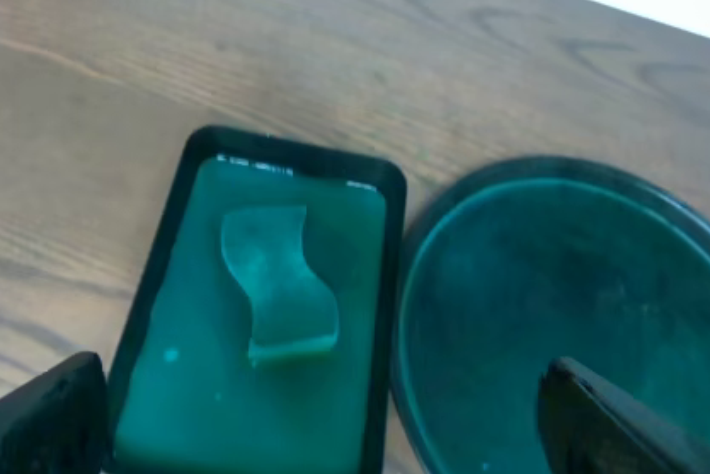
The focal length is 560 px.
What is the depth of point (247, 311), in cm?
43.3
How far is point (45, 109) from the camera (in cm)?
50.4
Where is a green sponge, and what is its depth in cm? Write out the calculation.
Pixel: (295, 309)
Edges: (260, 207), (299, 354)
Apparent span = √((299 - 260)² + (354 - 207)²) = 152 px
Physical span ≈ 11.8 cm
Depth = focal length × physical span / apparent span = 560 × 11.8 / 152 = 43.5 cm
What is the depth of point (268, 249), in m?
0.433
